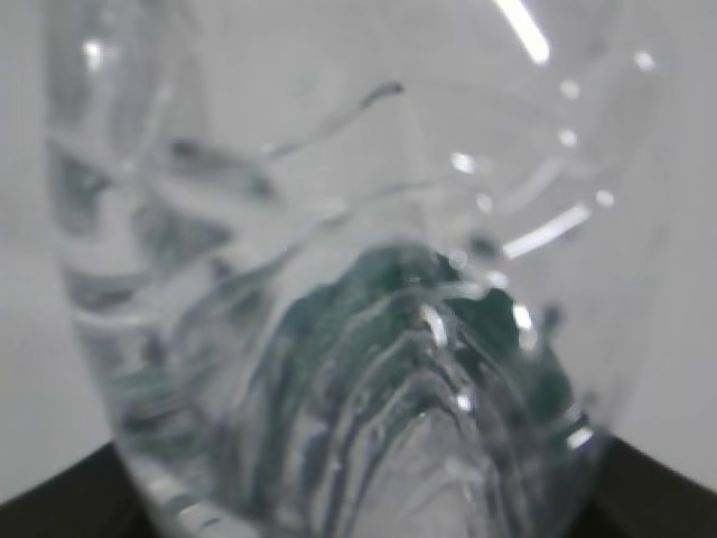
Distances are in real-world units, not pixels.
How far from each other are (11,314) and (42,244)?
3.2 cm

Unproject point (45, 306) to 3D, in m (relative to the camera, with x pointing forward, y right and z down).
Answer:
(0.241, -0.137, 0.025)

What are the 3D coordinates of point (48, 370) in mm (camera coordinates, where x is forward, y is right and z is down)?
(242, -136, 53)

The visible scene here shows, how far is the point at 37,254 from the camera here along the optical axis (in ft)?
0.781

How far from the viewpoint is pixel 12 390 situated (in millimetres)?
226

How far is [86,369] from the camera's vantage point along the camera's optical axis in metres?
0.261

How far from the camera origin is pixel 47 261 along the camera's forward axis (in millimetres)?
243

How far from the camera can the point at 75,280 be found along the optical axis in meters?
0.244

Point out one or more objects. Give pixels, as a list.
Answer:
- bottle (347, 291)

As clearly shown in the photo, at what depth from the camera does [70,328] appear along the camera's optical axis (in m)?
0.252

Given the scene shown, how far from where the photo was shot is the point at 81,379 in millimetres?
257

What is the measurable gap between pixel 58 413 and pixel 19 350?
36 mm

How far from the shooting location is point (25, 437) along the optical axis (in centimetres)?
23.0
